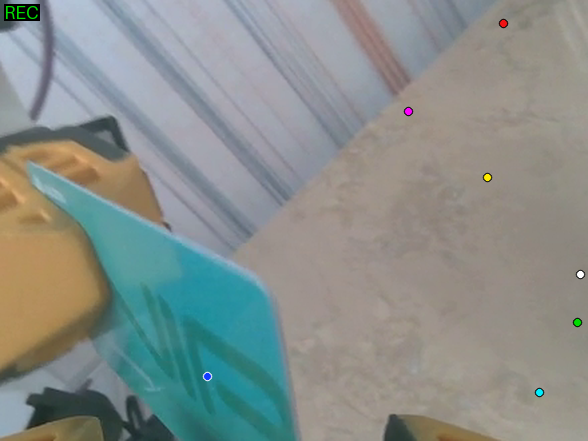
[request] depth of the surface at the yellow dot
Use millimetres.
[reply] 496 mm
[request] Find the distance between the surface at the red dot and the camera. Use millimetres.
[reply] 658 mm
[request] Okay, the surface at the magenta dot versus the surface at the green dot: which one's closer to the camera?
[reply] The surface at the green dot
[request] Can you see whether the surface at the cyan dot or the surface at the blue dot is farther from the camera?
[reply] The surface at the cyan dot
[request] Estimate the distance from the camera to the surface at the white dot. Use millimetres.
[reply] 375 mm
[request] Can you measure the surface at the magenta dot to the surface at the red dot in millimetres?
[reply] 149 mm
